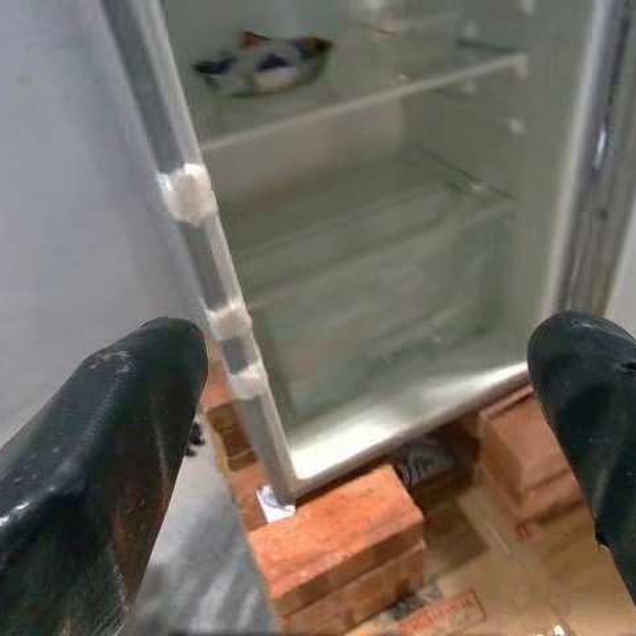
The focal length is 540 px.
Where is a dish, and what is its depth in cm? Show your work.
Position in the image: (261, 60)
Edges: (193, 68), (326, 58)
Apparent size = √((326 − 193)² + (68 − 58)²) = 133 px
True size ≈ 14.1 cm
Distance = focal length × true size / apparent size = 540 × 14.1 / 133 = 57.2 cm
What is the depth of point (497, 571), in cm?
80.1
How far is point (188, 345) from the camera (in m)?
0.093
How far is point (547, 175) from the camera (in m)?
0.619
